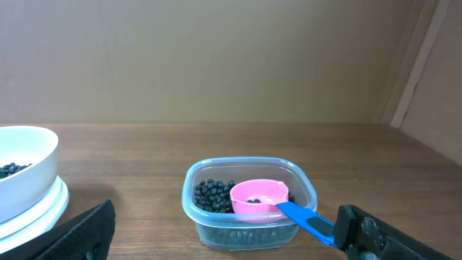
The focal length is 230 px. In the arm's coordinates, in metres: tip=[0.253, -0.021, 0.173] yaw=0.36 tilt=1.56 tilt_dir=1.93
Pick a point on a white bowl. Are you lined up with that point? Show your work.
White bowl: at (27, 141)
Going straight down, the gripper lands: below the picture
Gap right in the picture ≈ -0.299 m
Gap up in the picture ≈ 0.232 m
Picture right, in the arm's axes = (cos(yaw), sin(yaw)) = (cos(0.36), sin(0.36)) = (0.936, 0.352)
Picture up, in the arm's axes = (-sin(yaw), cos(yaw)) = (-0.352, 0.936)
Move = gap right × picture right + gap up × picture up = -0.299 × (0.936, 0.352) + 0.232 × (-0.352, 0.936) = (-0.362, 0.112) m
Target = tip + move = (0.253, -0.021) + (-0.362, 0.112) = (-0.109, 0.091) m
Distance to move = √((-0.362)² + 0.112²) = 0.379 m
Lined up (within 0.02 m)? 0.379 ≥ 0.02, so no
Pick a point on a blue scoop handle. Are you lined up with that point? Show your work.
Blue scoop handle: at (316, 224)
Going straight down, the gripper lands: below the picture
Gap right in the picture ≈ 0.084 m
Gap up in the picture ≈ 0.086 m
Picture right, in the arm's axes = (cos(yaw), sin(yaw)) = (cos(0.36), sin(0.36)) = (0.936, 0.352)
Picture up, in the arm's axes = (-sin(yaw), cos(yaw)) = (-0.352, 0.936)
Move = gap right × picture right + gap up × picture up = 0.084 × (0.936, 0.352) + 0.086 × (-0.352, 0.936) = (0.048, 0.110) m
Target = tip + move = (0.253, -0.021) + (0.048, 0.110) = (0.301, 0.089) m
Distance to move = √(0.048² + 0.110²) = 0.120 m
Lined up (within 0.02 m)? 0.120 ≥ 0.02, so no
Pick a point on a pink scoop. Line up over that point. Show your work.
Pink scoop: at (268, 191)
Going straight down, the gripper lands: below the picture
Gap right in the picture ≈ 0.060 m
Gap up in the picture ≈ 0.187 m
Picture right, in the arm's axes = (cos(yaw), sin(yaw)) = (cos(0.36), sin(0.36)) = (0.936, 0.352)
Picture up, in the arm's axes = (-sin(yaw), cos(yaw)) = (-0.352, 0.936)
Move = gap right × picture right + gap up × picture up = 0.060 × (0.936, 0.352) + 0.187 × (-0.352, 0.936) = (-0.010, 0.196) m
Target = tip + move = (0.253, -0.021) + (-0.010, 0.196) = (0.243, 0.175) m
Distance to move = √((-0.010)² + 0.196²) = 0.196 m
Lined up already (within 0.02 m)? 0.196 ≥ 0.02, so no
